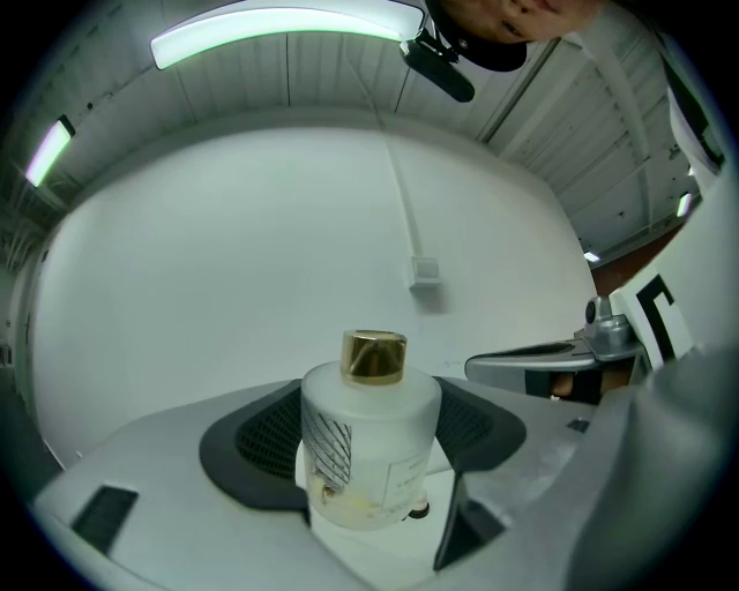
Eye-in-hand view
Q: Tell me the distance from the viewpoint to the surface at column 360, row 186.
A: Its depth is about 0.580 m.
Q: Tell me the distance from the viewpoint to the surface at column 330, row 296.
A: Its depth is about 0.443 m.
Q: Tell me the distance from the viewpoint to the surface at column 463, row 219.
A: Its depth is about 0.639 m.
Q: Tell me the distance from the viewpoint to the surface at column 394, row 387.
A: Its depth is about 0.070 m.
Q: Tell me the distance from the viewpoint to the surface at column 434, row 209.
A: Its depth is about 0.619 m.
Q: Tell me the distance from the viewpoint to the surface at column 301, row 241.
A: Its depth is about 0.472 m.
